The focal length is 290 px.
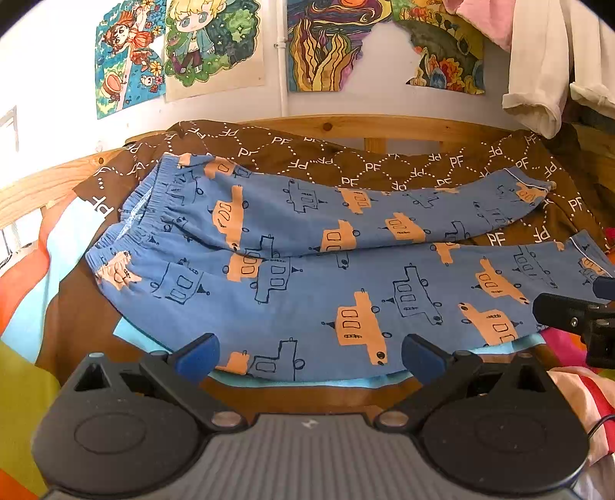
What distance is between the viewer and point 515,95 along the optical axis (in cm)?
37.2

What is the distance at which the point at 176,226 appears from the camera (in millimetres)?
280

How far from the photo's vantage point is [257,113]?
24.19 inches

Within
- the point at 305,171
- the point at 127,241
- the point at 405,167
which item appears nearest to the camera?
the point at 127,241

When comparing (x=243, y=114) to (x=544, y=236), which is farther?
(x=243, y=114)

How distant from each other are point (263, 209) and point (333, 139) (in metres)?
0.344

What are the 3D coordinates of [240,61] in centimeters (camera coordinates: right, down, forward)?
(-17.4, -51.0, 55.7)

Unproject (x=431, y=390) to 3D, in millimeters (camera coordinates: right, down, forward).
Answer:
(33, 34, 69)

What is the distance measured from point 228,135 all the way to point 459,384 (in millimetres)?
518

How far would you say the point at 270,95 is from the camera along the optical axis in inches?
23.53

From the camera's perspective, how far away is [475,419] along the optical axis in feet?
0.169

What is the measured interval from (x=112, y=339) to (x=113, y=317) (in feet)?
0.071

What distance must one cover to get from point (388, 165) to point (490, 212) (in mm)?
267

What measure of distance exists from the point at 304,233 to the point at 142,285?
0.581 feet

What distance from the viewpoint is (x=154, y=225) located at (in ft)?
0.877

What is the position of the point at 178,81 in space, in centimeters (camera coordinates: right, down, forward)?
(-34.4, -48.3, 56.7)

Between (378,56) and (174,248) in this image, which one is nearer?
(174,248)

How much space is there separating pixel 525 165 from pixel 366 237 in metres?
0.442

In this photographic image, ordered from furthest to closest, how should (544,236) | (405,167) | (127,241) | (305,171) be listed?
(405,167)
(305,171)
(544,236)
(127,241)

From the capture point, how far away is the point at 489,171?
497 mm

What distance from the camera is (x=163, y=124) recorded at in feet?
2.008

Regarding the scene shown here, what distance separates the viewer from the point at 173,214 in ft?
0.932

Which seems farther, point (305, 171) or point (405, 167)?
point (405, 167)
